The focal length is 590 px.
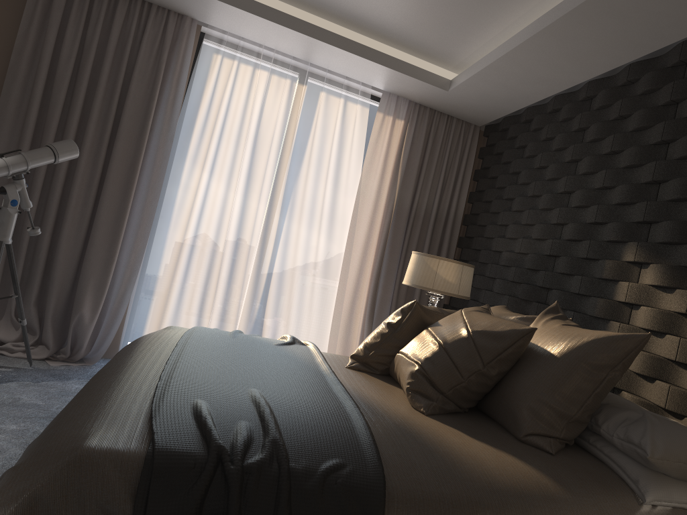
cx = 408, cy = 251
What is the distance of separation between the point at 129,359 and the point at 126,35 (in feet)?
9.29

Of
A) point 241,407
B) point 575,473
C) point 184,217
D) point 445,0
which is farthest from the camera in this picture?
point 184,217

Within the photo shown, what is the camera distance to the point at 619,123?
327 centimetres

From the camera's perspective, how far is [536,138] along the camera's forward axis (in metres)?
4.21

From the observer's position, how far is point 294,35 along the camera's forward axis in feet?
13.3

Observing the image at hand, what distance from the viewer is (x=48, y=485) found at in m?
1.24

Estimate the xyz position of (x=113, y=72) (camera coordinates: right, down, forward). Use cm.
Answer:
(-202, -122, 403)

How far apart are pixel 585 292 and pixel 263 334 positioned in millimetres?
2606

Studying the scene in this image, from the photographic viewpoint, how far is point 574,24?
2961mm

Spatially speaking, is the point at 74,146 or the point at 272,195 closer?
the point at 74,146

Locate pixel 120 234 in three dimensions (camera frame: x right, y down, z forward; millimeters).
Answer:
(-1947, -117, 3990)

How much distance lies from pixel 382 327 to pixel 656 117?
171cm

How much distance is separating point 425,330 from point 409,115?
291 cm

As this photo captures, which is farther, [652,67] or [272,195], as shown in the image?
[272,195]

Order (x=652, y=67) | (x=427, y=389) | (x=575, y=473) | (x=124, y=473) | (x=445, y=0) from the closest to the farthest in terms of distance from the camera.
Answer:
1. (x=124, y=473)
2. (x=575, y=473)
3. (x=427, y=389)
4. (x=652, y=67)
5. (x=445, y=0)

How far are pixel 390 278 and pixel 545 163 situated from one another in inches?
65.7

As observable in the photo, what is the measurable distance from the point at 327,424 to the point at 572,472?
30.9 inches

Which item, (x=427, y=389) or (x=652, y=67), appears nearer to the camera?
(x=427, y=389)

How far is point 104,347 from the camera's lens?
4055mm

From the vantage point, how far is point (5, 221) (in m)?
3.27

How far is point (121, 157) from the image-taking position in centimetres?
401

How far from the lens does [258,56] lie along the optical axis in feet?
14.5

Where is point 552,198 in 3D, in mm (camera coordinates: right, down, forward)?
(909, -333, 3724)
